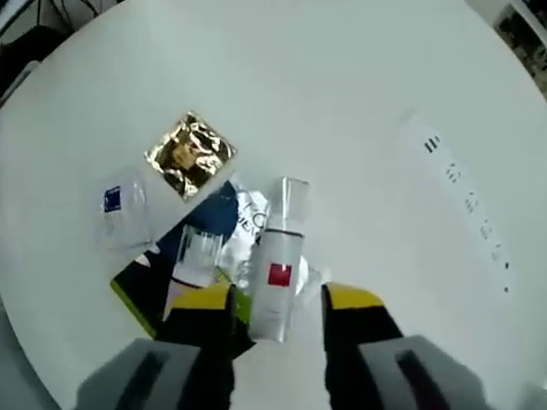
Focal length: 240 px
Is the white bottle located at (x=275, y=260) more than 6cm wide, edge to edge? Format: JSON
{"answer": false}
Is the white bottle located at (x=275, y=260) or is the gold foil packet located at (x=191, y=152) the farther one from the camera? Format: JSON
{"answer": "gold foil packet"}
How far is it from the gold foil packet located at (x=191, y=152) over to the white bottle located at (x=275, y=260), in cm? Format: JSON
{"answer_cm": 11.8}
